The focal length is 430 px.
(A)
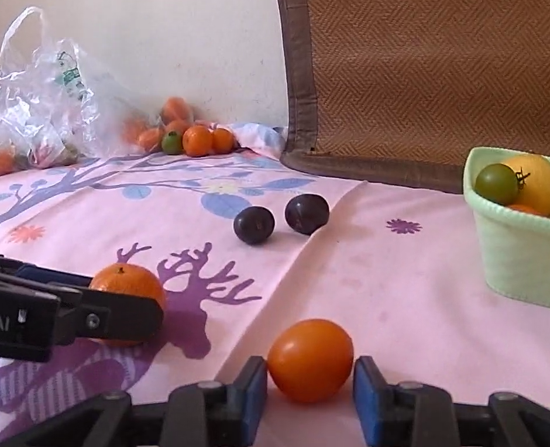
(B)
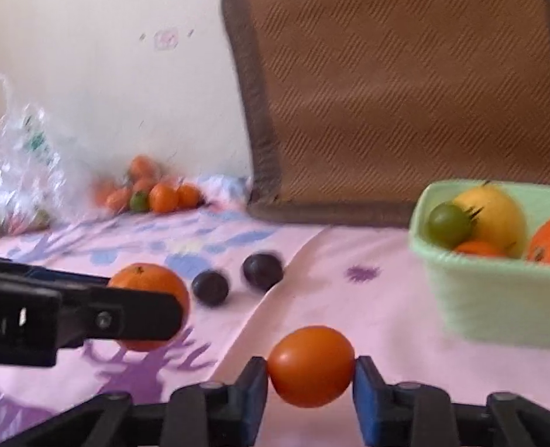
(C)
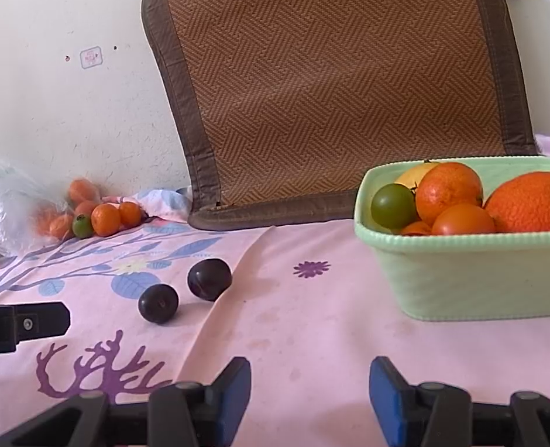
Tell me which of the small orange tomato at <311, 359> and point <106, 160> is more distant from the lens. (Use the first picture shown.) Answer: Point <106, 160> is farther.
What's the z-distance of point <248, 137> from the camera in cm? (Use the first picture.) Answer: Roughly 51.7 centimeters.
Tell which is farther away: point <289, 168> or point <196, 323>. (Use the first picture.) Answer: Point <289, 168> is more distant.
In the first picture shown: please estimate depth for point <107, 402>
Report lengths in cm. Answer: 8.2 centimeters, roughly.
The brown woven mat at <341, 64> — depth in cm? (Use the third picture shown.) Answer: 42.5 centimeters from the camera.
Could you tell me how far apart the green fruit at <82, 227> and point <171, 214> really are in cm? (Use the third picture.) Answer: Best guess: 11.1 centimeters.
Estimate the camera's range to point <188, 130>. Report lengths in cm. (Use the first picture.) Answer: That's 50.3 centimeters.
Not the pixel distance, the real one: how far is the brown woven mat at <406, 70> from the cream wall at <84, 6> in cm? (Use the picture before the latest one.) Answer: Close to 46.4 centimeters.
